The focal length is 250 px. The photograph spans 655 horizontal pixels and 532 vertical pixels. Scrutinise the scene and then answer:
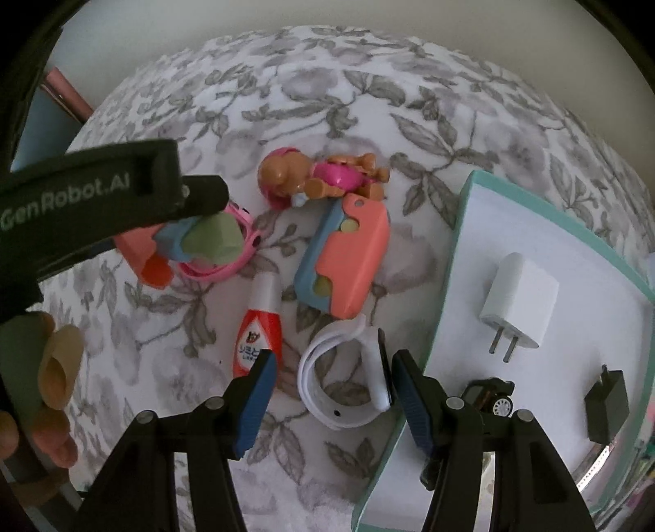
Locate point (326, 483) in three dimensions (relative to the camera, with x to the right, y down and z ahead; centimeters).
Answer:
(-0.4, 12.6, 12.8)

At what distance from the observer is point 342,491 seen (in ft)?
0.412

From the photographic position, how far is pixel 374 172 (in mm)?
153

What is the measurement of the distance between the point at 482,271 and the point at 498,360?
0.190ft

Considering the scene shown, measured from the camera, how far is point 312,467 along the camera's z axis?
0.131 meters

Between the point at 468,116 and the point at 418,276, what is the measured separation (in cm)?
15.5

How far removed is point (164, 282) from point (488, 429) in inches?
5.87

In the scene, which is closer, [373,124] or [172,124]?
[373,124]

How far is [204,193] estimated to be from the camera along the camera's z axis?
0.305 ft

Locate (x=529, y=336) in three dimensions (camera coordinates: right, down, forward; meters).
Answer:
(0.107, 0.026, 0.104)

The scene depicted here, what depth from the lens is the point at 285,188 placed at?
0.138 meters

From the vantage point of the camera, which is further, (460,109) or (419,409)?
(460,109)

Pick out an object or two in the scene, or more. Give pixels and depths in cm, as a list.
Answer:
- red bottle (258, 331): 13.2 cm

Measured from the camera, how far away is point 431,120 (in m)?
0.169

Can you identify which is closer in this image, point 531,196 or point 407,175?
point 531,196

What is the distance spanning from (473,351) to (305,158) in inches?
6.10

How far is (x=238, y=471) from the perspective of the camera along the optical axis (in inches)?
5.27

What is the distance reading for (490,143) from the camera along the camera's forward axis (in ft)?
0.517
